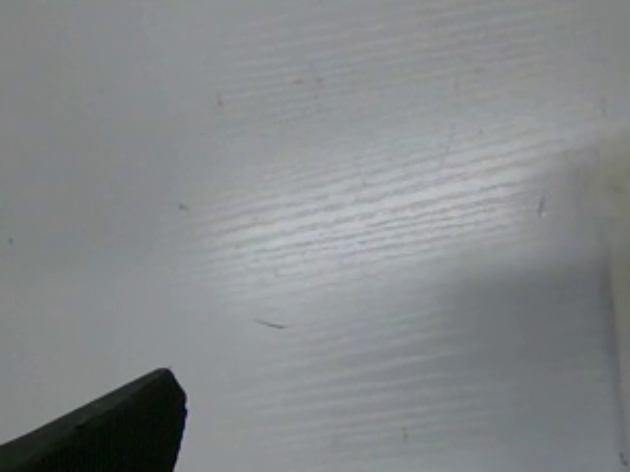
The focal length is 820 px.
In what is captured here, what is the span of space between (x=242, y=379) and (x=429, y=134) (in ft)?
0.397

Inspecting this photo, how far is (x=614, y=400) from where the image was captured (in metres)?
0.287

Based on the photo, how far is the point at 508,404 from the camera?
11.76 inches

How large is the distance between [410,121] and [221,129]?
74 millimetres

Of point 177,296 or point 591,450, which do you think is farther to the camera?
point 177,296

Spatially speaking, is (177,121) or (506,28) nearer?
(506,28)

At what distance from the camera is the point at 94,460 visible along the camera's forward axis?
4.55 inches

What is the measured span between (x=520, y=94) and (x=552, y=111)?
0.042 feet

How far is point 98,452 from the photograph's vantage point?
11.7cm

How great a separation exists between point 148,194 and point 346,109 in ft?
0.282

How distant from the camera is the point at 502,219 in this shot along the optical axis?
11.69 inches

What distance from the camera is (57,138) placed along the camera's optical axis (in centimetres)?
34.7

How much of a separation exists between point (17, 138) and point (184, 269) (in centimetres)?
8.6

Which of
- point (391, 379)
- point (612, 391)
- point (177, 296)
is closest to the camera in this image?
point (612, 391)

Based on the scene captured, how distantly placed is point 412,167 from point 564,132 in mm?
57

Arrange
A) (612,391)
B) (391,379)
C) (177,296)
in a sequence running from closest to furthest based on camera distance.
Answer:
(612,391) → (391,379) → (177,296)

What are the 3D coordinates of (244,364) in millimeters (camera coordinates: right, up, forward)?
(-27, -51, 328)

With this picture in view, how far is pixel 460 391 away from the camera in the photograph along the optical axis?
0.304 meters

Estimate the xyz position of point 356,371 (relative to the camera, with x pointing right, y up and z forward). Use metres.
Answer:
(0.016, -0.052, 0.315)

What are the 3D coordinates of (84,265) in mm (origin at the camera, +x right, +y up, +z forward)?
(-91, -12, 346)

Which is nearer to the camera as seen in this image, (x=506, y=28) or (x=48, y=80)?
(x=506, y=28)

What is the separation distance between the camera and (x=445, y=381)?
30.5cm

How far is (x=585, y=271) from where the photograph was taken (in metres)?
0.289
